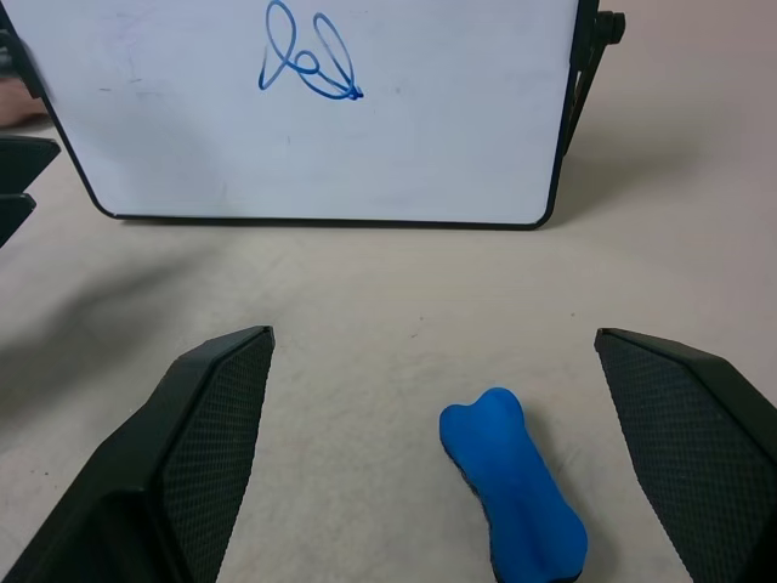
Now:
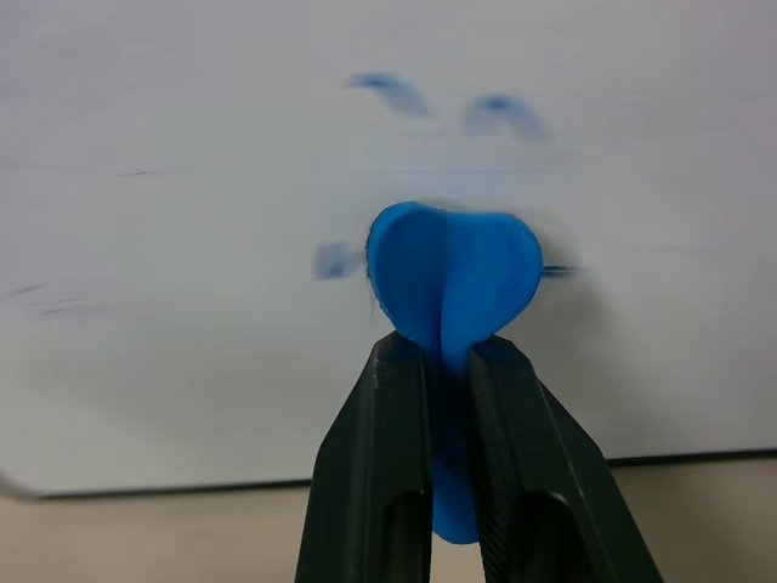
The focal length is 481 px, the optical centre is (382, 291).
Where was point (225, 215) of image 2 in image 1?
[190, 51]
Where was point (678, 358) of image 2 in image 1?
[386, 149]
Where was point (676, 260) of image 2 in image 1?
[375, 95]
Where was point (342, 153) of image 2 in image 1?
[237, 29]
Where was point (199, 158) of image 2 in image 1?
[182, 25]
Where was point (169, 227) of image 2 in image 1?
[167, 55]
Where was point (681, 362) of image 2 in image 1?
[388, 151]
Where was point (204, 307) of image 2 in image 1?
[179, 96]
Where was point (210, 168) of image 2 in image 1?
[186, 29]
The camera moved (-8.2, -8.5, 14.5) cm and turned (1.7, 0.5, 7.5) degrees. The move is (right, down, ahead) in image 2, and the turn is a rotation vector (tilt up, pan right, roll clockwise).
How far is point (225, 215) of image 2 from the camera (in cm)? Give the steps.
In image 1: (190, 51)
Lens distortion: small
Corrected for the turn = (190, 51) rotated by (-1.7, -0.5, -7.5) degrees = (159, 95)
Shift in y = 95 − 215 = -120 px
Pixels from centre = 95 − 291 = -196 px
Depth = (focal length × move down − pixels from centre × move ahead) / shift = (481 × (-8.5) − (-196) × 14.5) / (-120) = (-4088.5 − (-2842)) / (-120) = -1246.5 / (-120) = 10.4 cm
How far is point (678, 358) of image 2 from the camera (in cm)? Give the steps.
In image 1: (386, 149)
Lens distortion: small
Corrected for the turn = (386, 149) rotated by (-1.7, -0.5, -7.5) degrees = (364, 165)
Shift in x = 364 − 678 = -314 px
Pixels from centre = 364 − 382 = -18 px
Depth = (focal length × move right − pixels from centre × move ahead) / shift = (481 × (-8.2) − (-18) × 14.5) / (-314) = (-3944.2 − (-261)) / (-314) = -3683.2 / (-314) = 11.7 cm
